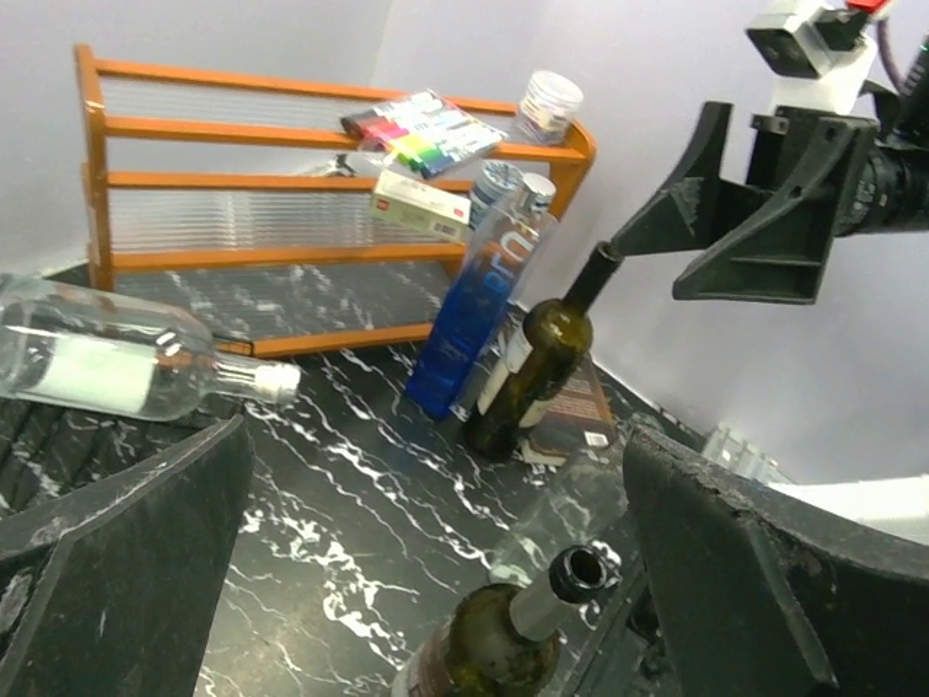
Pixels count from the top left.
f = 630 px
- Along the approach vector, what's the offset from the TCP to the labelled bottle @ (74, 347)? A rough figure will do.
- 221 millimetres.
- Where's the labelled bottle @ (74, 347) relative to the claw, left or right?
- Left.
